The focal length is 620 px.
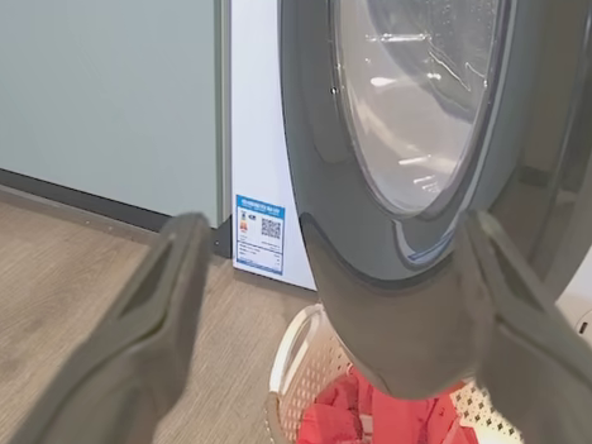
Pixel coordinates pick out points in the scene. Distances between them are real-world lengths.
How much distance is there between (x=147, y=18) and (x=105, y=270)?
376mm

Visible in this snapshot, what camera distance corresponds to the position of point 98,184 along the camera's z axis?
0.876 meters

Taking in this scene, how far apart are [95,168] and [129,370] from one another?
0.824 m

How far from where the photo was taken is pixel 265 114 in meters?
0.703

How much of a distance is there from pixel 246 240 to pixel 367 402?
29.2 cm

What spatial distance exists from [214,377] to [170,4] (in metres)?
0.423

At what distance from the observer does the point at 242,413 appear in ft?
2.335

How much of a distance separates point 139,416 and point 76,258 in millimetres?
897

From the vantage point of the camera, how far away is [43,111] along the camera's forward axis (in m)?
0.839

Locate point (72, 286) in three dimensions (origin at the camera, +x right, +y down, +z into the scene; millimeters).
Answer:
(-297, 84, 878)

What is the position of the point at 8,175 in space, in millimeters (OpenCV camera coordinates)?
(-434, -73, 982)

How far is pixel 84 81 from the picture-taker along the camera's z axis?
2.558ft

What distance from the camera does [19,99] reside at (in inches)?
33.15

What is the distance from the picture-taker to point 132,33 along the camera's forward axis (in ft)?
2.335

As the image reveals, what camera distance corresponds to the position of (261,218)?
79.3cm

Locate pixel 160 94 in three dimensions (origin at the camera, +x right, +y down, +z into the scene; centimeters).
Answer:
(-16.0, -15.2, 74.6)

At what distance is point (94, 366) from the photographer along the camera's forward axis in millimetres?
78
